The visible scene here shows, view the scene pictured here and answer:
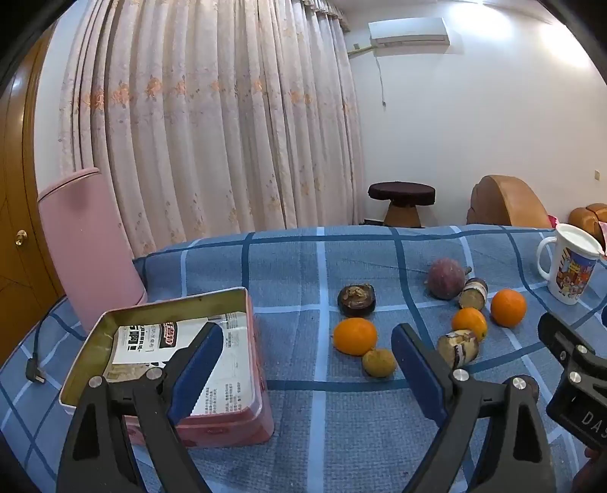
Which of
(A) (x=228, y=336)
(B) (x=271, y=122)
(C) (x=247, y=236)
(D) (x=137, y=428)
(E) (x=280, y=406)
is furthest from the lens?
(B) (x=271, y=122)

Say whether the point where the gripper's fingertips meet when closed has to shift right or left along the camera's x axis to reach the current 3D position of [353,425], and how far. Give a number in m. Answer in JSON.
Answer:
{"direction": "right", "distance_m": 0.034}

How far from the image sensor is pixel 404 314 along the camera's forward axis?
242 millimetres

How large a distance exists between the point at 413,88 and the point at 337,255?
243.6cm

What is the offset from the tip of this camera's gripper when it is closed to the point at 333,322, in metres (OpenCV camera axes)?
(0.030, 0.030, 0.111)

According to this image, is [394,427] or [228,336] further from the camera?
[228,336]

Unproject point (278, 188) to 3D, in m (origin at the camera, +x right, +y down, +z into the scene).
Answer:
(-0.173, -0.461, 1.423)

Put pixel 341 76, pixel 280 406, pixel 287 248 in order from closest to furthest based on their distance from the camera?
1. pixel 280 406
2. pixel 287 248
3. pixel 341 76

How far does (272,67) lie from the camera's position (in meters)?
1.073

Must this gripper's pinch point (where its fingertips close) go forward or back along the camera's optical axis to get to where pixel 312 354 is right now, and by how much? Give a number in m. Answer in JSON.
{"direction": "forward", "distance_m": 0.075}

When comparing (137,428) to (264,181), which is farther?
(264,181)

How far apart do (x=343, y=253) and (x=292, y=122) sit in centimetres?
143.1

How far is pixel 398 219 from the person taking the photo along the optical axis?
190.9 centimetres

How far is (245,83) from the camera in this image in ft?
3.293

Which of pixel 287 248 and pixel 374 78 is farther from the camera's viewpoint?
pixel 374 78

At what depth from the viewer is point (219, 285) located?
31.1 centimetres

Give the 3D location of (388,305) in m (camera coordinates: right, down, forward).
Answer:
(0.098, 0.052, 0.261)

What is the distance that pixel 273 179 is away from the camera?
127.8 centimetres

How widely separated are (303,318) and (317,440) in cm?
13.9

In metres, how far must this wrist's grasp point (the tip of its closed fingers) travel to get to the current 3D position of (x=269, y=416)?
0.079

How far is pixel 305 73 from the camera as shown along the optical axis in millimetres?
1366

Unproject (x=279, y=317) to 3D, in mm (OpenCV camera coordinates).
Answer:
(-30, 64, 259)

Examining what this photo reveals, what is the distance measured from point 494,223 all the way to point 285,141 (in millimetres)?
1380

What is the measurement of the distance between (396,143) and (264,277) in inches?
93.82

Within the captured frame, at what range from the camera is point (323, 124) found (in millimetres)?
1722

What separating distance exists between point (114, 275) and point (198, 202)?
2.850 ft

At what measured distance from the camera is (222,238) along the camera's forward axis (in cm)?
34.9
